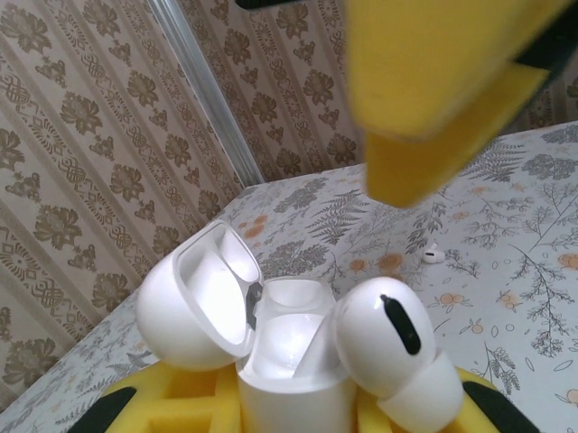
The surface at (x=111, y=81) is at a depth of 63.8 cm.
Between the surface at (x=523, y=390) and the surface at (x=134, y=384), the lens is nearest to the surface at (x=134, y=384).
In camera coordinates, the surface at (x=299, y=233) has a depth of 54.6 cm.
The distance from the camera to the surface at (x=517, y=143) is 50.7 cm.
